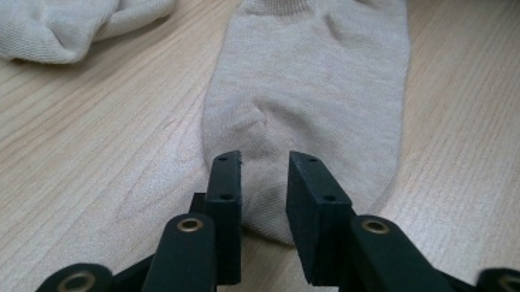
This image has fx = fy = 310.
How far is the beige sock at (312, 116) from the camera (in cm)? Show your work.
True size ≈ 8.3 cm
Edge pixels: (204, 116), (401, 116)
Size in pixels = 401 − 204 = 197 px
Depth = focal length × true size / size in pixels = 310 × 8.3 / 197 = 13.1 cm
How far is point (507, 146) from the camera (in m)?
0.13
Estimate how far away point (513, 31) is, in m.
0.16
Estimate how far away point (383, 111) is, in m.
0.13
